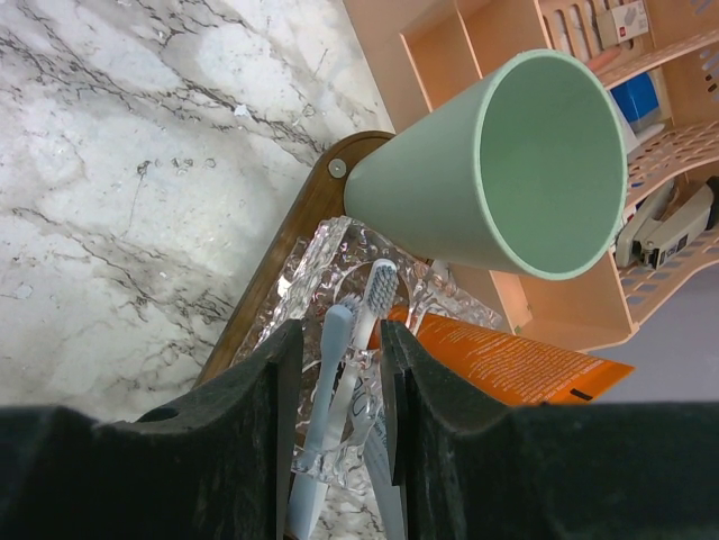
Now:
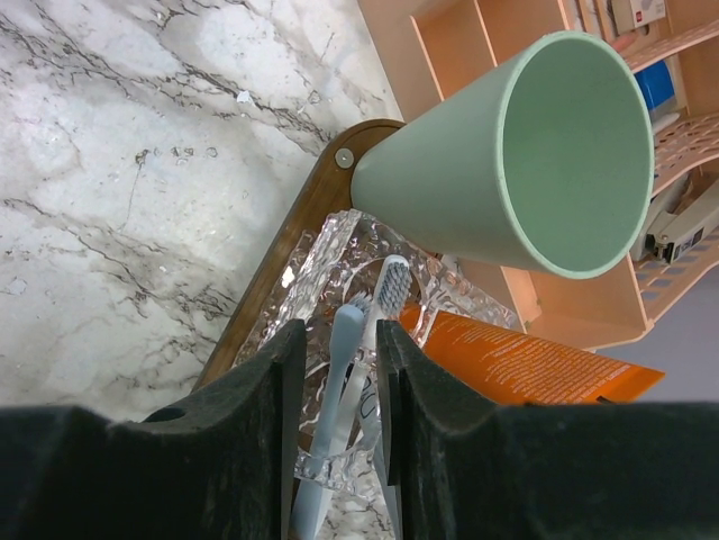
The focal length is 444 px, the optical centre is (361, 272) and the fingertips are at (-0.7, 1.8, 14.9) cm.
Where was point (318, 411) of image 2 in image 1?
[311, 410]
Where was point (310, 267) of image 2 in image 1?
[303, 270]
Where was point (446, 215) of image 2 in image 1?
[431, 221]
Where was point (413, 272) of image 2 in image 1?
[401, 276]
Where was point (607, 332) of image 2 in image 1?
[594, 335]
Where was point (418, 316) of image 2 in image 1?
[406, 317]
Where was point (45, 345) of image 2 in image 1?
[49, 348]
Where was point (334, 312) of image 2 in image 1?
[325, 313]
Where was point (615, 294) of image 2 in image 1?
[601, 299]
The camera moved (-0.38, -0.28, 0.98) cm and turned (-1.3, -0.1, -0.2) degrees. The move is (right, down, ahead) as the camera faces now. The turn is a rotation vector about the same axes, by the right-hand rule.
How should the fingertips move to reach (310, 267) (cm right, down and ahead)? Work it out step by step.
In image 1: (303, 270)
Lens distortion: small
Without the rotation = (303, 270) rotated by (1.3, 0.1, 0.2) degrees = (304, 260)
Parallax in y = 260 - 267 = -7 px, too small to triangulate
Estimated depth ~ 18.2 cm
Right of the camera = (x - centre x) * depth / focal length = (310 - 361) * 18.2 / 444 = -2.1 cm
Down from the camera = (y - centre y) * depth / focal length = (267 - 272) * 18.2 / 444 = -0.2 cm
From the fingertips = (right, down, depth) - fingertips = (-2.1, -0.2, 18.2) - (-0.7, 1.8, 14.9) = (-1.4, -2.0, 3.3) cm
Between the fingers? no
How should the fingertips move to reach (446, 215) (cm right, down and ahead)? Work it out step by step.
In image 1: (431, 221)
Lens distortion: small
Without the rotation = (431, 221) rotated by (1.3, 0.1, 0.2) degrees = (432, 211)
Parallax in x = 432 - 446 = -14 px
Pixels from centre = 432 - 361 = 71 px
Depth = (focal length * move right - pixels from centre * move ahead) / parallax = (444 * (-0.38) - 71 * 0.98) / (-14) = (-168.72 - 69.58) / (-14) = -238.3 / (-14) = 17.0 cm
Right of the camera = (x - centre x) * depth / focal length = (446 - 361) * 17.0 / 444 = 3.3 cm
Down from the camera = (y - centre y) * depth / focal length = (215 - 272) * 17.0 / 444 = -2.2 cm
From the fingertips = (right, down, depth) - fingertips = (3.3, -2.2, 17.0) - (-0.7, 1.8, 14.9) = (4.0, -4.0, 2.1) cm
Between the fingers? no
